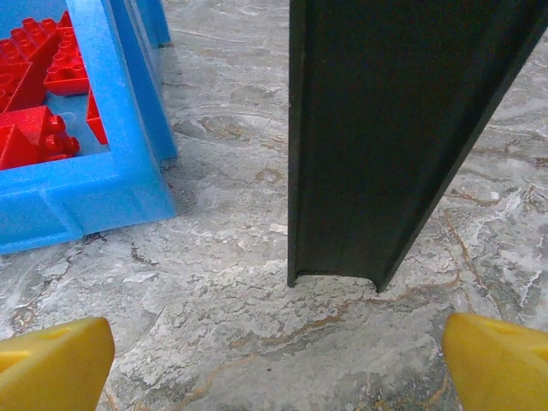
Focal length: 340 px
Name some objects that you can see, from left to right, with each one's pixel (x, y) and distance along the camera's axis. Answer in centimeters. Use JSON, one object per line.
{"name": "red toy brick", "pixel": [16, 150], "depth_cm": 15.0}
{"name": "red toy brick", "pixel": [21, 86], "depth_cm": 21.1}
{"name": "red toy brick", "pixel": [36, 42], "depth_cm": 24.8}
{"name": "red toy brick", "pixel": [45, 131], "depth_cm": 17.4}
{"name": "red toy brick", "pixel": [65, 20], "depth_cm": 26.0}
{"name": "red toy brick", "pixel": [67, 75], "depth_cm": 23.0}
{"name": "red toy brick", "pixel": [93, 121], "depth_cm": 18.6}
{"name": "blue plastic bin", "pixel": [119, 183], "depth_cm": 12.5}

